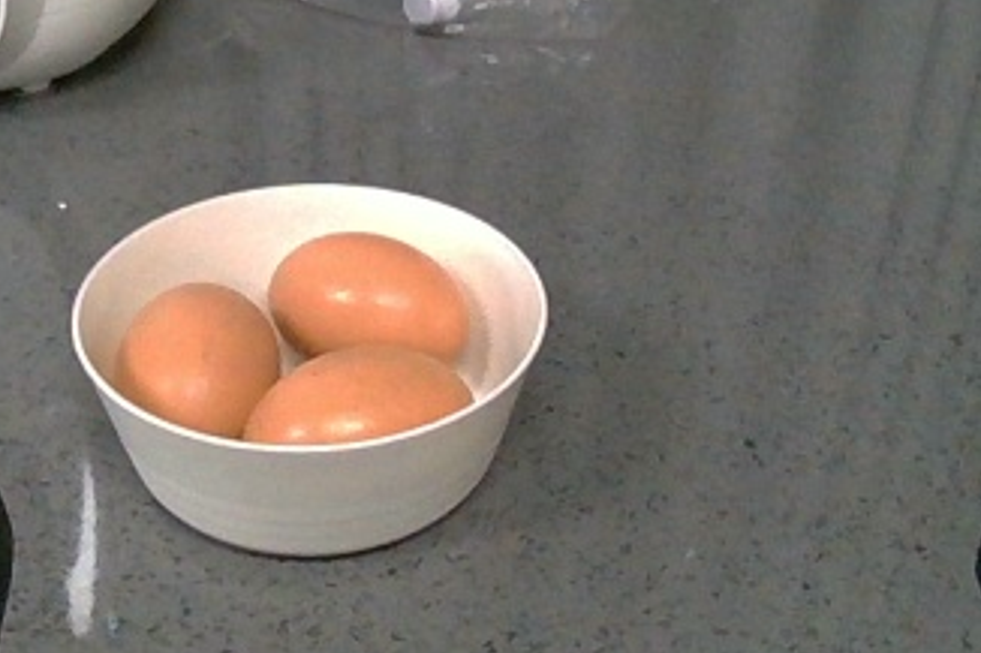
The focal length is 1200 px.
sideways alignment to the white bowl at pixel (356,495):
left by 13mm
Euclidean distance to the egg at pixel (197,365) from fingertips:
199mm
gripper advance to level with the white bowl:
130mm
